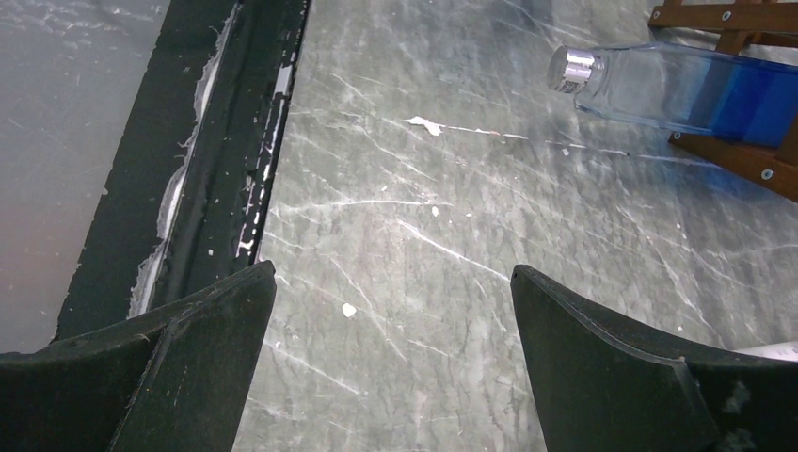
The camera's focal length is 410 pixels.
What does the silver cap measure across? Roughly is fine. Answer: It measures about 0.03 m.
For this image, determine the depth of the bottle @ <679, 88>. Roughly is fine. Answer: 0.31 m.
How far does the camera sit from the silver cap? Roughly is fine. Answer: 0.31 m from the camera.
